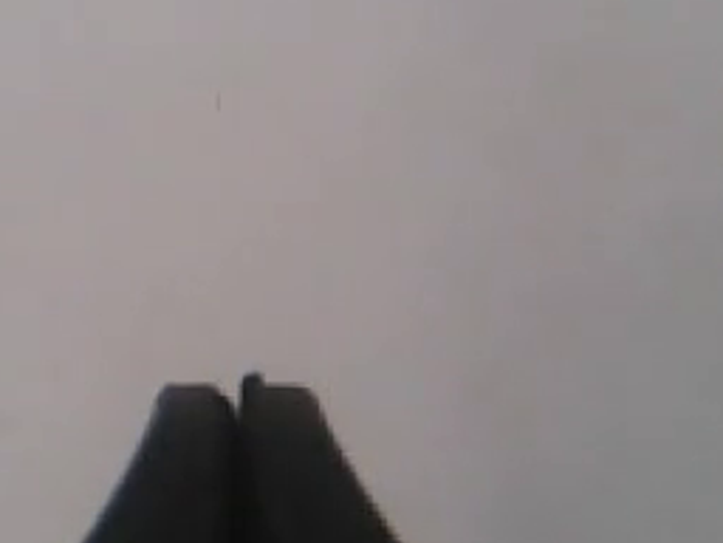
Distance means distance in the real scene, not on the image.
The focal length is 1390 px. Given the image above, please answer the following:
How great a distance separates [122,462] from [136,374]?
0.069 ft

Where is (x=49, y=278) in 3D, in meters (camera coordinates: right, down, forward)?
(-0.069, 0.002, 0.303)

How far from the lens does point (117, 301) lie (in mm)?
298

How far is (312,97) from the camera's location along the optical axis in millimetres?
343

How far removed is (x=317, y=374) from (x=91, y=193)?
2.97 inches

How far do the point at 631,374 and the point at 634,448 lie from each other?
0.017 m

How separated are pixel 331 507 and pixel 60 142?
251mm

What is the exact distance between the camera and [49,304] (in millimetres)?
298

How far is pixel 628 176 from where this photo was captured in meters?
0.322

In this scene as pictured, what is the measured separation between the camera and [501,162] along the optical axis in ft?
1.069

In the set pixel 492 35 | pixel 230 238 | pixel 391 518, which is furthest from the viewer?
pixel 492 35

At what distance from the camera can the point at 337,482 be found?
9.8 cm

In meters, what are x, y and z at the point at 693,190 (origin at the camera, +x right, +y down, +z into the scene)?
(0.073, -0.018, 0.319)

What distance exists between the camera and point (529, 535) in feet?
0.851

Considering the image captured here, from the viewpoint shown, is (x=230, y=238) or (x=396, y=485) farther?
(x=230, y=238)

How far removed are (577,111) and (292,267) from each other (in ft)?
0.274

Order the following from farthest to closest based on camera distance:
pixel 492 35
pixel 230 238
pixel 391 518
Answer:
pixel 492 35 > pixel 230 238 > pixel 391 518

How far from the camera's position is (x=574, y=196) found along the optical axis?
0.318 metres

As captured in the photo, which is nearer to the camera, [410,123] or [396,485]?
[396,485]

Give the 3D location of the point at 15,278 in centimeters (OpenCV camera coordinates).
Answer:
(-7.6, 0.2, 30.3)

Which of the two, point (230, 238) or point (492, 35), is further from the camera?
point (492, 35)

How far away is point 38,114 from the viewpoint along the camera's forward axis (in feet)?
1.118

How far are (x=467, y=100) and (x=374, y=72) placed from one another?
0.025 m
